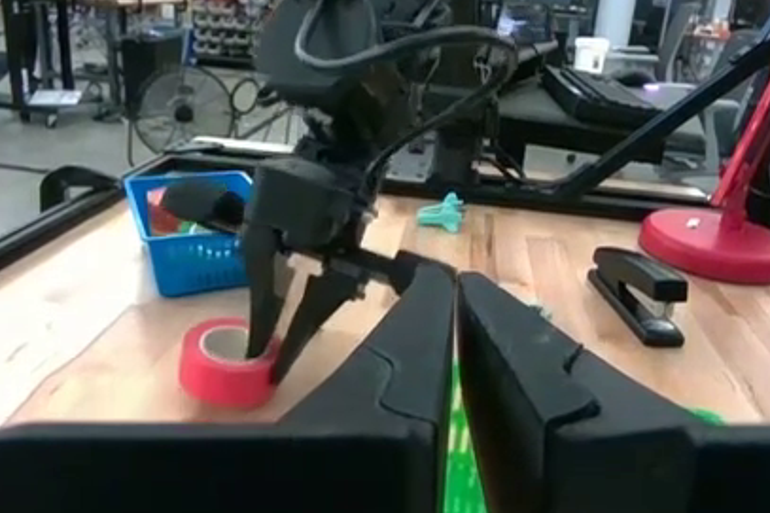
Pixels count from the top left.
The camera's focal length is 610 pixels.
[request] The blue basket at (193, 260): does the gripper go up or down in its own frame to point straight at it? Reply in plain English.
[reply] The gripper should go down.
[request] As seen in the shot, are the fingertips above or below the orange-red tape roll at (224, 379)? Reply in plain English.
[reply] The fingertips appear above the orange-red tape roll at (224, 379) in the shot.
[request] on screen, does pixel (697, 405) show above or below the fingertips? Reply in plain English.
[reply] Pixel (697, 405) appears below the fingertips in the image.
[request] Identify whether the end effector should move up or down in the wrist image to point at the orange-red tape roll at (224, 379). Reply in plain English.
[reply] Go down.
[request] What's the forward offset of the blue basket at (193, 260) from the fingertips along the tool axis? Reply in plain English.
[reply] 30.7cm forward.
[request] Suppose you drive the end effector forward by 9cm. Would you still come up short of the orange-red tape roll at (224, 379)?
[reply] yes
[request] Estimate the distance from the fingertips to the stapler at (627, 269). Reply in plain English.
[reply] 41.8cm away.
